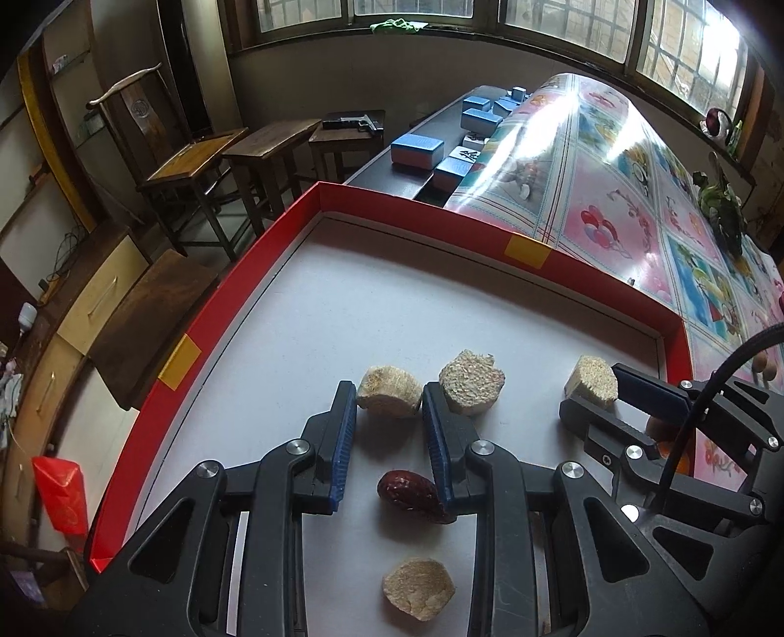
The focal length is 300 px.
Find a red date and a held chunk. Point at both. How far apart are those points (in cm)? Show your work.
Red date: at (411, 495), depth ~ 9.3 cm
Held chunk: at (389, 400), depth ~ 10.8 cm
Difference across the image ~ 3.3 cm
Depth difference = 10.8 - 9.3 = 1.5 cm
Total distance = sqrt(difference across the image**2 + depth difference**2) = sqrt(3.3**2 + 1.5**2) = 3.6 cm
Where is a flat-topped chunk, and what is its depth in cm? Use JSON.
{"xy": [591, 382], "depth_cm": 11.7}
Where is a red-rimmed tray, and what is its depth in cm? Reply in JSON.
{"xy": [244, 274], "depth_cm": 14.2}
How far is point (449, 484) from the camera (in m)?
0.070
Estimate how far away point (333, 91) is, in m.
1.117
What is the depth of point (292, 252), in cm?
17.5
